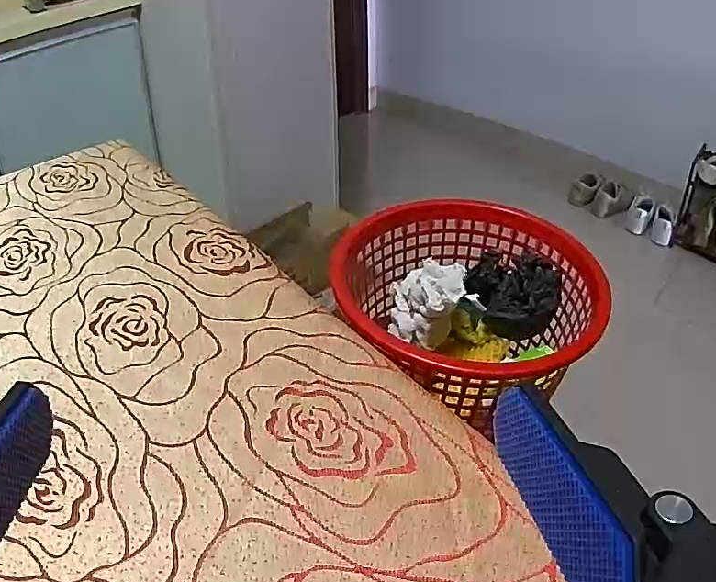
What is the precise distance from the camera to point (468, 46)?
2122 mm

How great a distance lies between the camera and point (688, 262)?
5.188ft

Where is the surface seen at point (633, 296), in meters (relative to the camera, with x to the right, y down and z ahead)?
(0.774, 0.032, 1.450)

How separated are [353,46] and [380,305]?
217.5 centimetres

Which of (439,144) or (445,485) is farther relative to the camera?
(439,144)

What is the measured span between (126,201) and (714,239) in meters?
1.719

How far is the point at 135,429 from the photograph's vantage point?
27.5 cm

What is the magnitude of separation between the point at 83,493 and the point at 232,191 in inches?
37.76

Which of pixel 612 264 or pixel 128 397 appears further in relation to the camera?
pixel 612 264

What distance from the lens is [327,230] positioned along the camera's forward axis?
1.253 m

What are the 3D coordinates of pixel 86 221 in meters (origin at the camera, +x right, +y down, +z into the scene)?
(-0.230, -0.057, 0.440)

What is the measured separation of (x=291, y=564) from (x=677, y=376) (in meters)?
1.279

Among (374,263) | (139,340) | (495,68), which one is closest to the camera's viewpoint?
(139,340)

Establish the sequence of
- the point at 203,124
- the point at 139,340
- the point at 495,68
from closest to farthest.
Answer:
the point at 139,340
the point at 203,124
the point at 495,68

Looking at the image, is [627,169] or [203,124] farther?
[627,169]

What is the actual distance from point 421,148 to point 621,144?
79.9 centimetres

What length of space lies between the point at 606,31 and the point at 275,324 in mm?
1873

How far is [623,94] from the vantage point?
69.72 inches

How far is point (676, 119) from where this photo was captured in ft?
5.482

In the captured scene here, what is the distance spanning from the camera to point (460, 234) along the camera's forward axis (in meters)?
0.494

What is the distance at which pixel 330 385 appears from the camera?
0.309 meters

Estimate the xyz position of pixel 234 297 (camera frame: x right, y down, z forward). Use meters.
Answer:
(-0.081, 0.005, 0.368)

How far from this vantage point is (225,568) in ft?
0.715
